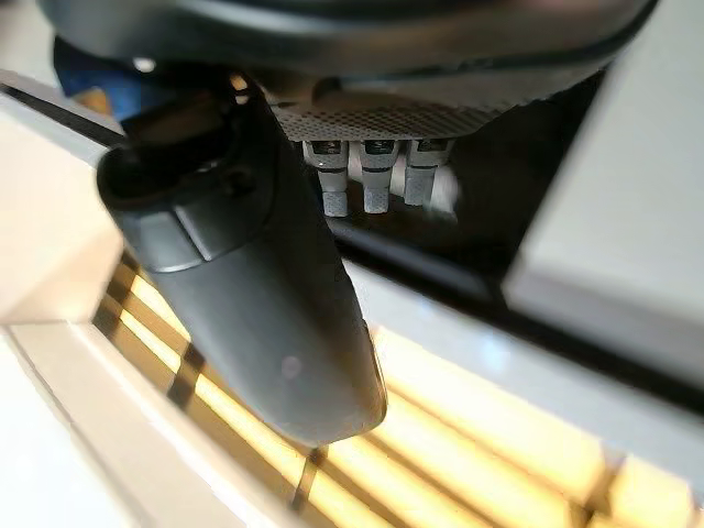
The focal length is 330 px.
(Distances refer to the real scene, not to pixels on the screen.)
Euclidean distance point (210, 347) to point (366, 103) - 5.6 centimetres
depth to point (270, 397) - 7.3 centimetres
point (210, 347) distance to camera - 6.7 centimetres
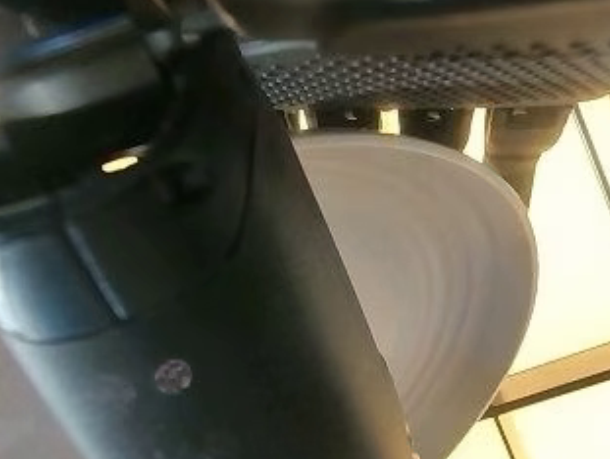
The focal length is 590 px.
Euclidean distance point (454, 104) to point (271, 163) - 3.6 centimetres
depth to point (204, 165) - 6.6 centimetres
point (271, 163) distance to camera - 7.2 centimetres
